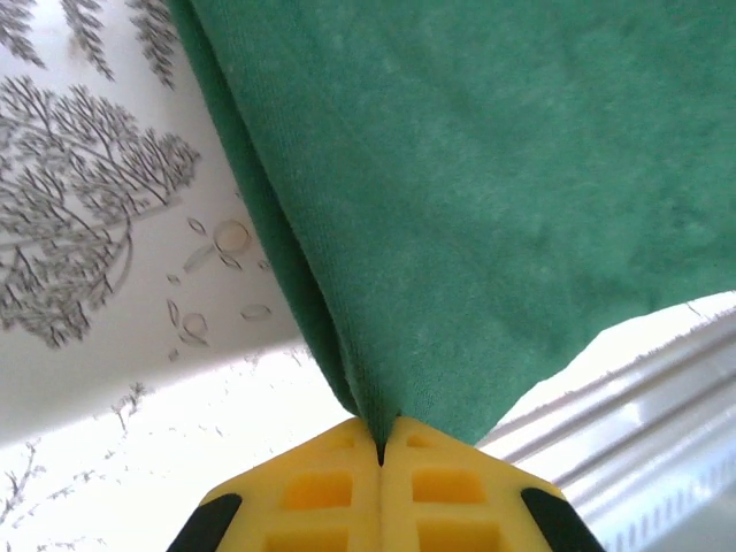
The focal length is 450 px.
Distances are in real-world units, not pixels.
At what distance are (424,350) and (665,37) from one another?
0.15 meters

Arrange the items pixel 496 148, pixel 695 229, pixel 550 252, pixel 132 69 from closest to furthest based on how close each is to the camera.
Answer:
pixel 132 69, pixel 496 148, pixel 550 252, pixel 695 229

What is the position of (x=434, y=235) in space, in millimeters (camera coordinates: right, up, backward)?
(20, 13, -142)

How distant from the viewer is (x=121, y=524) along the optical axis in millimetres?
124

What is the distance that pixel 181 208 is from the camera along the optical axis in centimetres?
11.3

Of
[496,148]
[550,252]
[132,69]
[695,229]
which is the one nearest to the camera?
[132,69]

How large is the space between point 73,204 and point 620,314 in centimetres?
19.7

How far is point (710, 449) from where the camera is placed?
0.27 m

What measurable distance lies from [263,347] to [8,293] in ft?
0.20

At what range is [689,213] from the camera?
19.3cm

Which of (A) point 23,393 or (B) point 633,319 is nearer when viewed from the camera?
(A) point 23,393

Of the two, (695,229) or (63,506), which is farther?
(695,229)

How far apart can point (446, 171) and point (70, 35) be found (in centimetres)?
10.0

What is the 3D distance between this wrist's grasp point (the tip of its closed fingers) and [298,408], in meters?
0.05

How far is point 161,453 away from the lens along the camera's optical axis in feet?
0.41

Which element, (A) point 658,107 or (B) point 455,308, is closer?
(B) point 455,308

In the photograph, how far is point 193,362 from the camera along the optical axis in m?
0.12

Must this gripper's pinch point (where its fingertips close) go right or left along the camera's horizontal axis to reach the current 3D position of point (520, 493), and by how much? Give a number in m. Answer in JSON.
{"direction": "right", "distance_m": 0.019}

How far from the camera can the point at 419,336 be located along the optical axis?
145 mm

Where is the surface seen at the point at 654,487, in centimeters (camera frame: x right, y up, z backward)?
(16.2, -12.0, -25.4)

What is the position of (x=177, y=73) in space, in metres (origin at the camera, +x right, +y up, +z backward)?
(-0.046, 0.048, -0.105)

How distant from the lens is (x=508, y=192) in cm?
15.2

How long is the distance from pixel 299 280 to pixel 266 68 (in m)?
0.05

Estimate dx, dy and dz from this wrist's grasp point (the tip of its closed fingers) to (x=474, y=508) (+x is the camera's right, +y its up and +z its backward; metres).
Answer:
(0.012, 0.003, 0.034)

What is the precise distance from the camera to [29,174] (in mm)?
97

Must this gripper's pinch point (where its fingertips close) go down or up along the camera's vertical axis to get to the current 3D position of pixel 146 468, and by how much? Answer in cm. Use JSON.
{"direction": "down", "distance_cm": 1.9}

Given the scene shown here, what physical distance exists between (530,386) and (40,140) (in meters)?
0.17
